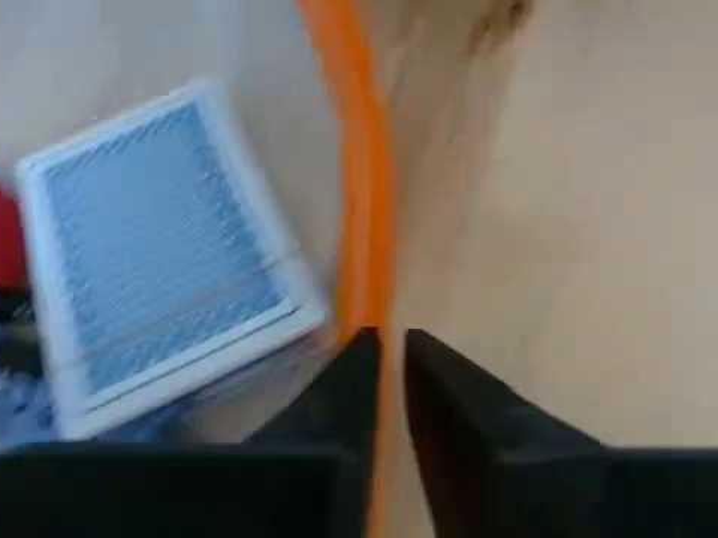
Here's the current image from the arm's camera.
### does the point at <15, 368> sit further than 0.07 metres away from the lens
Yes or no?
yes

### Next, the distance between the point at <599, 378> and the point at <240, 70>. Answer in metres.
That's roughly 0.153 metres.

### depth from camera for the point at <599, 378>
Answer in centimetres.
The camera is 12.9 centimetres from the point at <599, 378>.

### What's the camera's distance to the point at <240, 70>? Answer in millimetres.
Estimated at 174 millimetres.

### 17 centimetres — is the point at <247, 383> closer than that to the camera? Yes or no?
yes

